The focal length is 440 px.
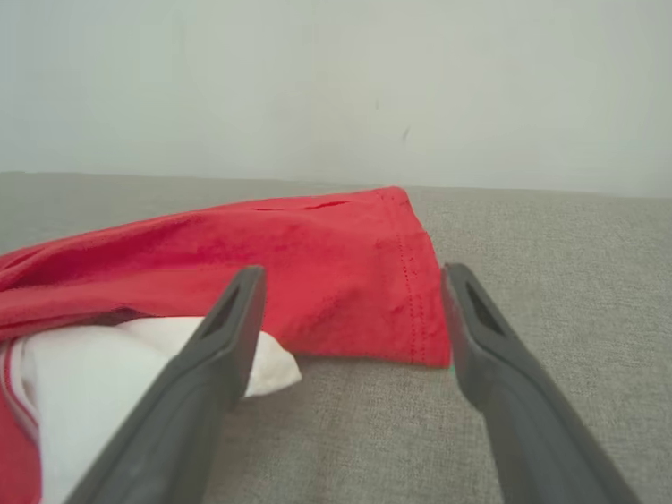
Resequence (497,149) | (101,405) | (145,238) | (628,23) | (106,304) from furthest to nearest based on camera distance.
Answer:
(497,149)
(628,23)
(145,238)
(106,304)
(101,405)

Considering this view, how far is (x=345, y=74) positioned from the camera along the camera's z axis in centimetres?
51.1

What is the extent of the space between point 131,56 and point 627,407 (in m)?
0.643

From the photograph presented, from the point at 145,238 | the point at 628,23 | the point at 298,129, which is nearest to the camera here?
the point at 145,238

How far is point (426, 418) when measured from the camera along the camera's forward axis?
0.181 metres

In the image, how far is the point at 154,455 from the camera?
63 mm

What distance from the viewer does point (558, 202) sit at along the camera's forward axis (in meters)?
0.342

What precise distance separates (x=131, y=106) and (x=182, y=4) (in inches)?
6.44

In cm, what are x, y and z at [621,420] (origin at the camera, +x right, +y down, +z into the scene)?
(11.9, 7.0, 16.8)

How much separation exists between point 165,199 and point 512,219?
30.5 cm

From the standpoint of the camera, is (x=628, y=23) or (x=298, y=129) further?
(x=298, y=129)

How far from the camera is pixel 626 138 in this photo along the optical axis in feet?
1.492

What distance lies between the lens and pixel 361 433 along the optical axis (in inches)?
7.05

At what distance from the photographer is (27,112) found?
674 mm

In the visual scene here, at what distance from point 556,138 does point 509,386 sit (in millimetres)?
484

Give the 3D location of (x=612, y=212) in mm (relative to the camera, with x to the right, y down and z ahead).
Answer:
(213, -31, 319)

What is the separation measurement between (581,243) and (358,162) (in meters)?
0.330

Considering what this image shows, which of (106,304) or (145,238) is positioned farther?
(145,238)

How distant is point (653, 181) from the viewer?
46.6cm

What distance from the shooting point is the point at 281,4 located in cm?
49.5

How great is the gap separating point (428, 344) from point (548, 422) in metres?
0.122

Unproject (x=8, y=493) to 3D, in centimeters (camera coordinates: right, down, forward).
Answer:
(-11.3, 8.4, 15.2)
